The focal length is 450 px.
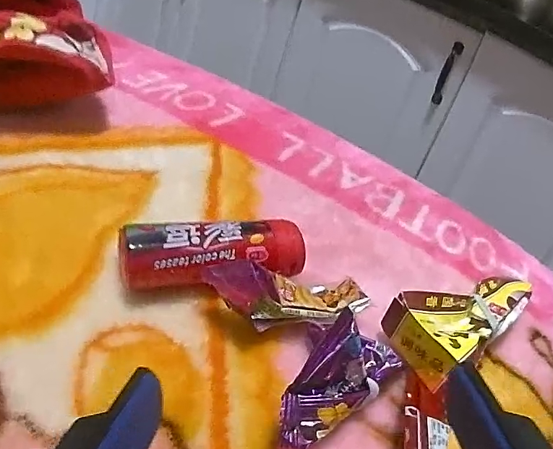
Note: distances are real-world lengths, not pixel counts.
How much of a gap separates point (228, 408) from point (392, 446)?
0.074 m

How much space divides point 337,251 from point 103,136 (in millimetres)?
191

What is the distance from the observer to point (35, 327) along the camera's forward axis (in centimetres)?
17.3

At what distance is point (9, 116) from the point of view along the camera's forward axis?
30.3 cm

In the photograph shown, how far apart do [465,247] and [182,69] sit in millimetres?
341

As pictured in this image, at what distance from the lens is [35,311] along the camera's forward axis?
18.0 cm

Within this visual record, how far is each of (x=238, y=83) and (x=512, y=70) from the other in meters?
0.656

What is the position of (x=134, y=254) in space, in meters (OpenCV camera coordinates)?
(-0.063, 0.013, 0.192)

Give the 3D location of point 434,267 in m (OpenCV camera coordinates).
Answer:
(0.108, 0.029, 0.290)

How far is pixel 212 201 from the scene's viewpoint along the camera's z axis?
28.2 cm

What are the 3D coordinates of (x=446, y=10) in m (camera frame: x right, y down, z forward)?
(0.301, -0.396, 0.703)

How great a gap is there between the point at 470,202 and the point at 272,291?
2.360 ft

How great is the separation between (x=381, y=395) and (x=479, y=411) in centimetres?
11.1

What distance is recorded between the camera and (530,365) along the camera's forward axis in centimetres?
23.6

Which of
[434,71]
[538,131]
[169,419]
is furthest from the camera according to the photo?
[434,71]

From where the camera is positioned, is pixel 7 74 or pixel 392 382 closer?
pixel 392 382

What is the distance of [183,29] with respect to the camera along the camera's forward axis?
1.140 m

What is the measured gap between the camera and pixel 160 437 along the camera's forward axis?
152 millimetres

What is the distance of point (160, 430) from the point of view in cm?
15.5

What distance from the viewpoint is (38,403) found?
14.7 centimetres

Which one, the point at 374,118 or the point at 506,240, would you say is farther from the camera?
the point at 374,118

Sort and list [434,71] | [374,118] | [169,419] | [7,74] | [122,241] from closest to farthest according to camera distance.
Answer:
[169,419], [122,241], [7,74], [434,71], [374,118]

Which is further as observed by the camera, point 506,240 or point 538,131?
point 538,131
